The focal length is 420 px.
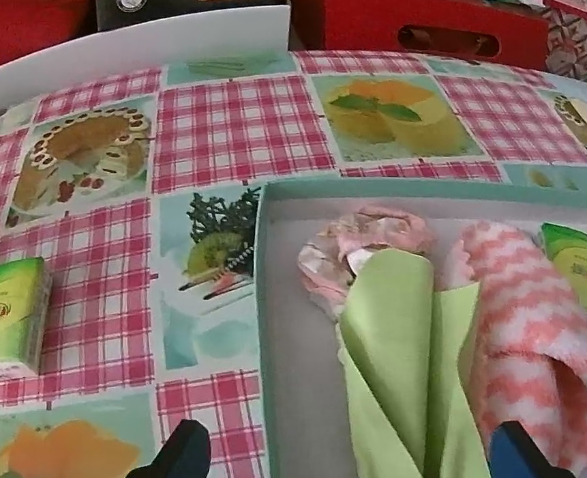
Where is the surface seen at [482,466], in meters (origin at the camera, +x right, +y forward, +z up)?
(0.067, 0.122, -0.080)

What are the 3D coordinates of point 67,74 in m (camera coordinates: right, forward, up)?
(-0.241, 0.377, 0.183)

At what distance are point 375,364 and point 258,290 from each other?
62 millimetres

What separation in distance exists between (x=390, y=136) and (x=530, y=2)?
396 mm

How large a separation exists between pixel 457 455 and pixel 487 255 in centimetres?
10.4

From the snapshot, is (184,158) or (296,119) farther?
(296,119)

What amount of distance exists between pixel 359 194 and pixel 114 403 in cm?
16.8

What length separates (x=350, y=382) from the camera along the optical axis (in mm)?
157

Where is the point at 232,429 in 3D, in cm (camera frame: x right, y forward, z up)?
(-2.9, 17.1, -8.3)

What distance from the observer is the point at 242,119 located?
0.31 m

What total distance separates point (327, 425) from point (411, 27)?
46.0 cm

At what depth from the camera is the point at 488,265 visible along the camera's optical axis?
0.619 feet

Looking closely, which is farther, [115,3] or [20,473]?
[115,3]

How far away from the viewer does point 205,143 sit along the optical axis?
0.29 m

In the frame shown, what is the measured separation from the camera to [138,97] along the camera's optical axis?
0.33 m

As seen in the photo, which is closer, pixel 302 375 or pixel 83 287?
pixel 302 375

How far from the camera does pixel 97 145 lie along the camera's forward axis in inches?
11.52

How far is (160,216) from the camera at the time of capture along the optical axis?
24.9 cm

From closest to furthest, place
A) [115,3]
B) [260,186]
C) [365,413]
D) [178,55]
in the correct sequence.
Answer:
1. [365,413]
2. [260,186]
3. [115,3]
4. [178,55]

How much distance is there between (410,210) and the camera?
0.24 metres

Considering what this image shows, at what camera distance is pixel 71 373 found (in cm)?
18.6

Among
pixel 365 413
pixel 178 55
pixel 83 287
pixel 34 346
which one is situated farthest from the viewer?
pixel 178 55

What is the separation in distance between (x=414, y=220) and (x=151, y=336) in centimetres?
15.2
